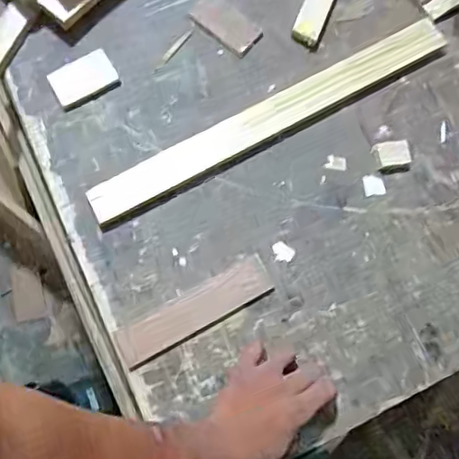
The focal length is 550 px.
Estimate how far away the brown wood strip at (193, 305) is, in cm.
58.7
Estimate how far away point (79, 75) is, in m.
0.66
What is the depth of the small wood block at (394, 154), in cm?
63.3
